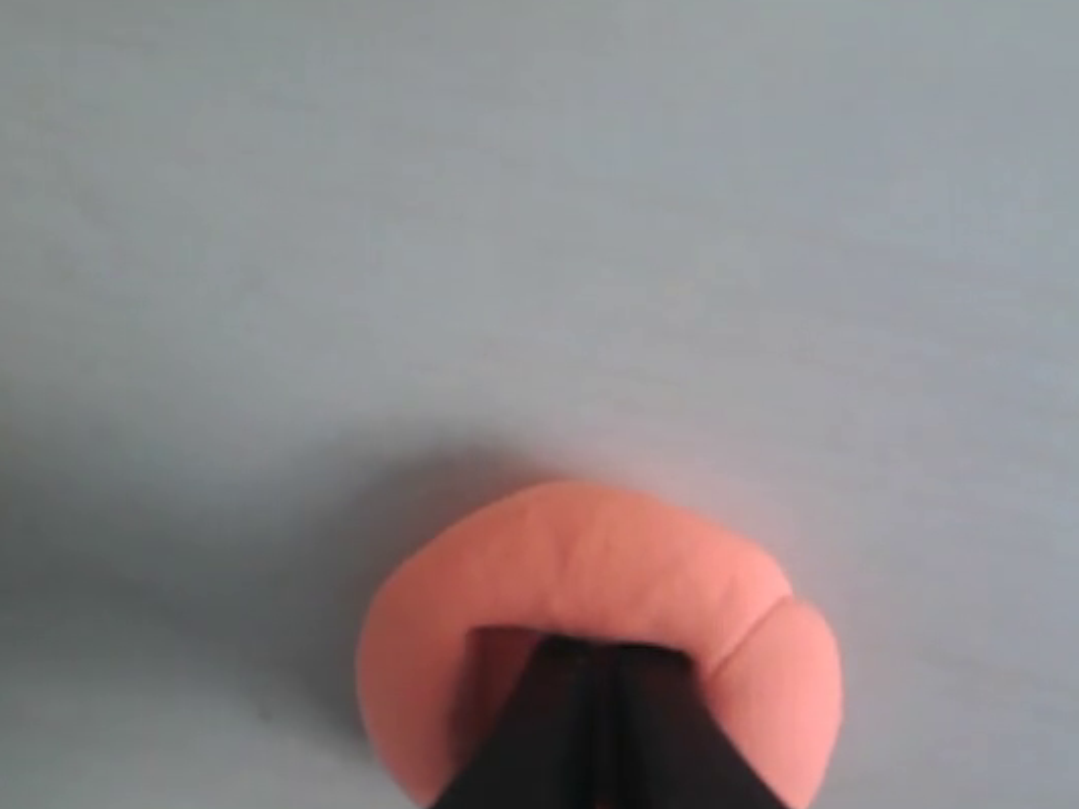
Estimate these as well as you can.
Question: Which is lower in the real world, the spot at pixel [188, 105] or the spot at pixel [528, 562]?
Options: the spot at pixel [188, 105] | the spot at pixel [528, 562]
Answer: the spot at pixel [188, 105]

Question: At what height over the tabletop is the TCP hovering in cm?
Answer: 1.9 centimeters

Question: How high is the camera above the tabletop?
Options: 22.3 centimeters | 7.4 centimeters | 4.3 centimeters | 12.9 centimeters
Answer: 12.9 centimeters

